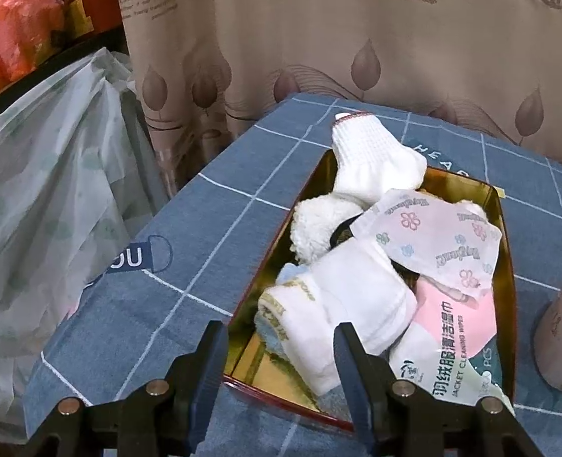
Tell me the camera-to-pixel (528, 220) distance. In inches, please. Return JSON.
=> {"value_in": 10.7}
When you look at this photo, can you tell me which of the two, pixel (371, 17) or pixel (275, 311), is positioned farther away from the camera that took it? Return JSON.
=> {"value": "pixel (371, 17)"}
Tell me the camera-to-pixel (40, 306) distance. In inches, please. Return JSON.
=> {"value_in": 20.2}
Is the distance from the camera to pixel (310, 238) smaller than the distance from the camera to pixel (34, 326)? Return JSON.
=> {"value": true}
